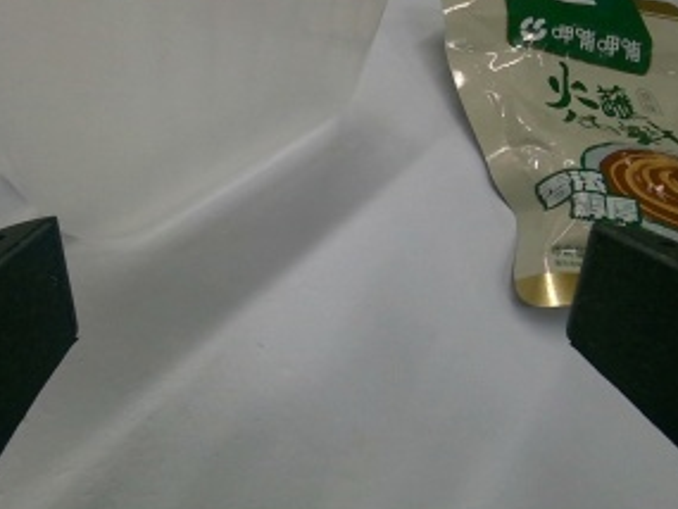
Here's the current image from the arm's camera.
camera distance: the spot at pixel (303,234) less than the pouch at (603,132)? Format: JSON Answer: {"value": true}
How much distance lies between the spot at pixel (89,170) and the pouch at (603,132), point to point in inches? Format: JSON Answer: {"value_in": 7.4}
I want to know how far the spot at pixel (339,120) is from the camera. Report lengths in inches. Format: JSON Answer: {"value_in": 8.3}
Length of the straight line joining the spot at pixel (303,234) and the spot at pixel (224,367) in inches? Format: JSON Answer: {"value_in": 2.1}
Tell which is farther away: the spot at pixel (450,74) or the spot at pixel (172,98). Format: JSON Answer: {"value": "spot at pixel (450,74)"}
Range to the spot at pixel (538,250) in inches? Format: JSON Answer: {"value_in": 6.7}
How far is the spot at pixel (538,250) to the spot at pixel (339,120) in inches? Format: JSON Answer: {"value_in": 3.7}
